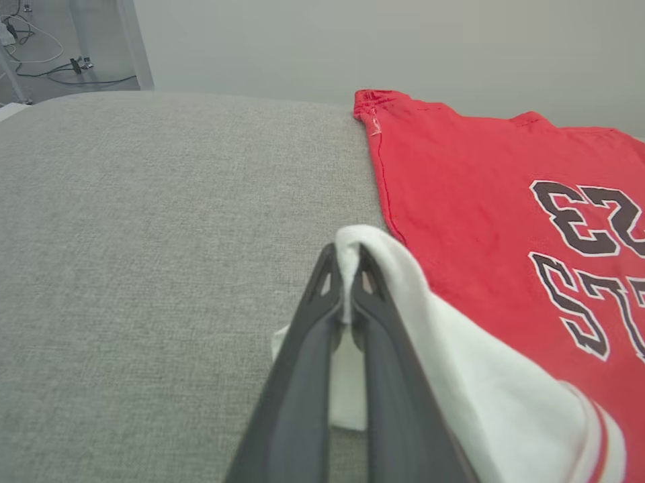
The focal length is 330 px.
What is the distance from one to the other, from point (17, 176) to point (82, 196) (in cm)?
6.6

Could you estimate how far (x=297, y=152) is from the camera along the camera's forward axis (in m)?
0.272

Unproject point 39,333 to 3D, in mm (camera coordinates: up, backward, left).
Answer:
(-44, -157, 135)

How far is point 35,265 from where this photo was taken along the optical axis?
0.182 m

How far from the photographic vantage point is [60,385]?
143mm

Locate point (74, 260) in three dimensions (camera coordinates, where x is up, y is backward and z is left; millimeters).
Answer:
(-11, -185, 139)

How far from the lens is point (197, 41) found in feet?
1.769

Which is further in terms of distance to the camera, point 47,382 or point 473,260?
point 473,260

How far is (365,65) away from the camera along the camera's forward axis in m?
0.551

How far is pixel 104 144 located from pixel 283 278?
0.206m

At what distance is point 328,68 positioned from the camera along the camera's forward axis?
0.558 m

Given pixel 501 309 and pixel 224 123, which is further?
pixel 224 123

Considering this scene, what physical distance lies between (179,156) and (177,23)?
1.353ft

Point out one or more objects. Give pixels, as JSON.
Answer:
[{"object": "white cloth", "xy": [375, 245]}]

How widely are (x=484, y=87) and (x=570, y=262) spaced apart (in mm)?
479

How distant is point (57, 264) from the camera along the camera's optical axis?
182 millimetres

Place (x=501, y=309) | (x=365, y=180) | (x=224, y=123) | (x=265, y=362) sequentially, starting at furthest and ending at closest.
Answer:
(x=224, y=123), (x=365, y=180), (x=501, y=309), (x=265, y=362)

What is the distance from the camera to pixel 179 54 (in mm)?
557
